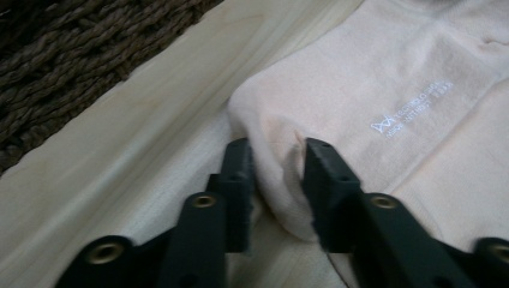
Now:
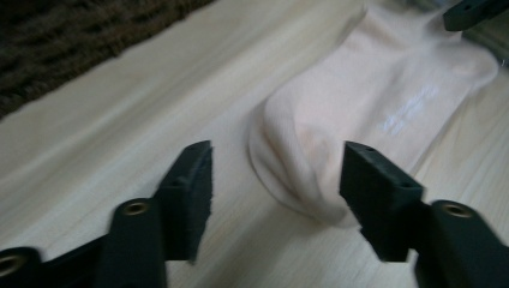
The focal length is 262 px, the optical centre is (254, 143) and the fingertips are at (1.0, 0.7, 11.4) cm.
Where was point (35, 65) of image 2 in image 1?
[27, 108]
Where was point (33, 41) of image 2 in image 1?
[18, 80]
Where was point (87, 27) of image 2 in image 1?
[85, 52]
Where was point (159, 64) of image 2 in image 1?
[173, 81]
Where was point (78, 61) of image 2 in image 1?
[79, 94]
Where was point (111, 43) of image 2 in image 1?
[115, 66]
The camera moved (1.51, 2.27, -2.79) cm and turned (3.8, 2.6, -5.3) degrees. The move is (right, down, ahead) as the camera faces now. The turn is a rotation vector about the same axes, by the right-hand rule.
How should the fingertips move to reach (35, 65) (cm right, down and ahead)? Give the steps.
In image 1: (27, 108)
Lens distortion: small
With the camera's turn undone = (27, 108) rotated by (-3.8, -2.6, 5.3) degrees = (11, 102)
Shift in y = 102 − 65 = 37 px
Pixels from centre = 102 − 143 = -41 px
Depth = (focal length × move down − pixels from centre × move ahead) ÷ shift = (262 × 2.27 − (-41) × (-2.79)) ÷ 37 = (594.74 − 114.39) ÷ 37 = 480.35 ÷ 37 = 13.0 cm
Right of the camera ≈ -11.0 cm
Down from the camera ≈ -4.0 cm
Offset = (right, down, depth) − fingertips = (-11.0, -4.0, 13.0) − (1.0, 0.7, 11.4) = (-12.0, -4.7, 1.6) cm
Between the fingers? no
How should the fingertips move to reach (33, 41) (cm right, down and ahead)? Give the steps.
In image 1: (18, 80)
Lens distortion: small
With the camera's turn undone = (18, 80) rotated by (-3.8, -2.6, 5.3) degrees = (6, 73)
Shift in y = 73 − 41 = 32 px
Pixels from centre = 73 − 143 = -70 px
Depth = (focal length × move down − pixels from centre × move ahead) ÷ shift = (262 × 2.27 − (-70) × (-2.79)) ÷ 32 = (594.74 − 195.3) ÷ 32 = 399.44 ÷ 32 = 12.5 cm
Right of the camera ≈ -10.7 cm
Down from the camera ≈ -5.0 cm
Offset = (right, down, depth) − fingertips = (-10.7, -5.0, 12.5) − (1.0, 0.7, 11.4) = (-11.7, -5.7, 1.1) cm
Between the fingers? no
